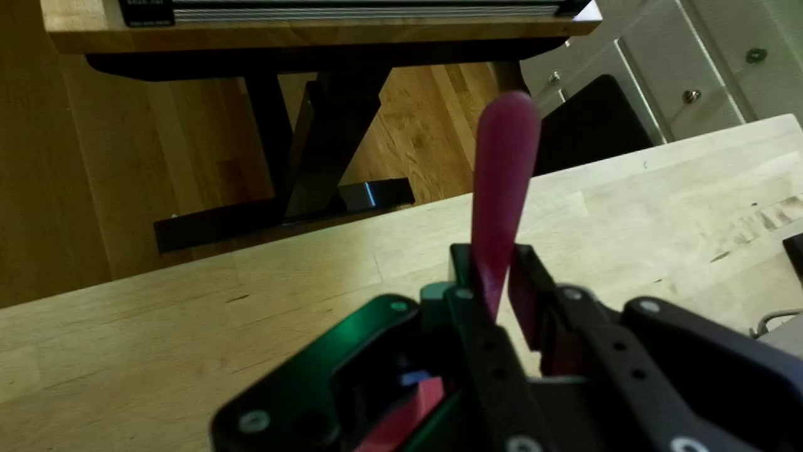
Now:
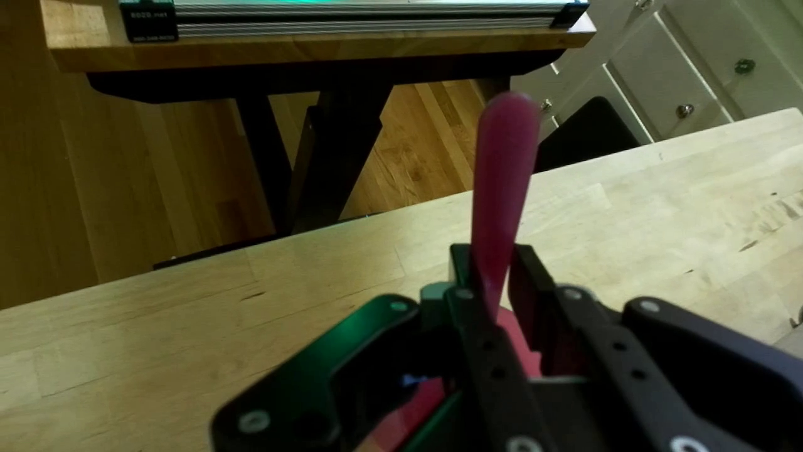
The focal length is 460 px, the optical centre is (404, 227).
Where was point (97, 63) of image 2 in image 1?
[95, 45]
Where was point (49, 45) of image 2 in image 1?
[47, 28]
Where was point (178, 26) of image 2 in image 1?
[174, 12]
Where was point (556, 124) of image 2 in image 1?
[562, 99]
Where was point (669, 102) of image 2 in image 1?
[676, 86]
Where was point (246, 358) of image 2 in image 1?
[229, 356]
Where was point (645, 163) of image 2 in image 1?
[628, 171]
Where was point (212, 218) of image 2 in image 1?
[213, 177]
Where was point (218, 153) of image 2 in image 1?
[220, 111]
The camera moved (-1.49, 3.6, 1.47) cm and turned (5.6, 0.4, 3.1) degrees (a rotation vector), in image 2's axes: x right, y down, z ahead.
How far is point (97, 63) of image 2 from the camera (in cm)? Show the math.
Match in image 1: (95, 45)
Lens distortion: small
Corrected for the turn = (95, 45) rotated by (-5.6, -0.4, -3.1) degrees = (92, 111)
Shift in y = 111 - 63 = 48 px
Pixels from centre = 111 - 227 = -116 px
Depth = (focal length * move down - pixels from centre * move ahead) / shift = (460 * 3.6 - (-116) * 1.47) / 48 = (1656 - (-170.52)) / 48 = 1826.52 / 48 = 38.1 cm
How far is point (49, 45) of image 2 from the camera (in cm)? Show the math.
Match in image 1: (47, 28)
Lens distortion: small
Corrected for the turn = (47, 28) rotated by (-5.6, -0.4, -3.1) degrees = (45, 97)
Shift in y = 97 - 45 = 52 px
Pixels from centre = 97 - 227 = -130 px
Depth = (focal length * move down - pixels from centre * move ahead) / shift = (460 * 3.6 - (-130) * 1.47) / 52 = (1656 - (-191.1)) / 52 = 1847.1 / 52 = 35.5 cm
